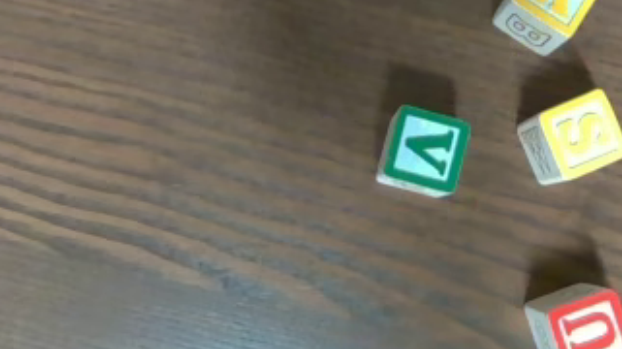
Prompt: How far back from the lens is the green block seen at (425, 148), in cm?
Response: I'd say 25.7 cm.

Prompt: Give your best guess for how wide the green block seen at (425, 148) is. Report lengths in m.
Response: Maybe 0.032 m.

